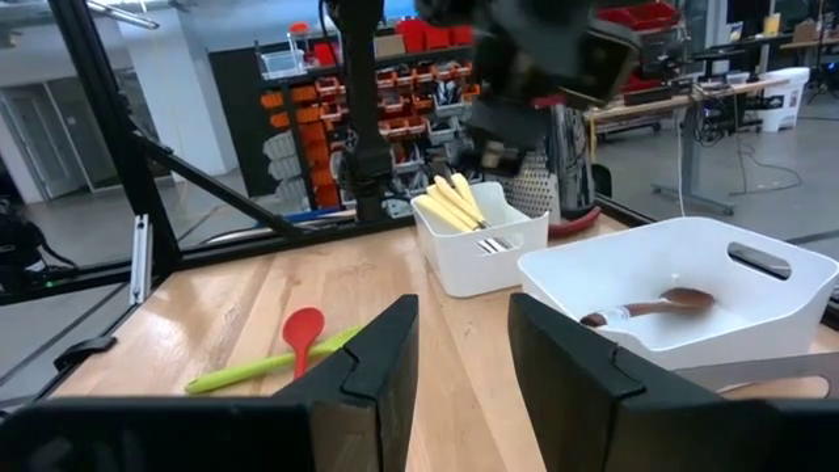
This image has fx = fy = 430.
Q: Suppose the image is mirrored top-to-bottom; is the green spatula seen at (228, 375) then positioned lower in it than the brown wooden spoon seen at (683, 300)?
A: no
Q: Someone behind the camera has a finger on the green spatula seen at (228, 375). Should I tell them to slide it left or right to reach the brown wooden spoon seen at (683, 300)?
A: right
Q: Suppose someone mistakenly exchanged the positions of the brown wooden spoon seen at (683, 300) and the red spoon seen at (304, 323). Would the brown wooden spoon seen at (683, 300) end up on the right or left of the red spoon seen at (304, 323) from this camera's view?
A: left
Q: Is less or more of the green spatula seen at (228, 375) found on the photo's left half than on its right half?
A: more
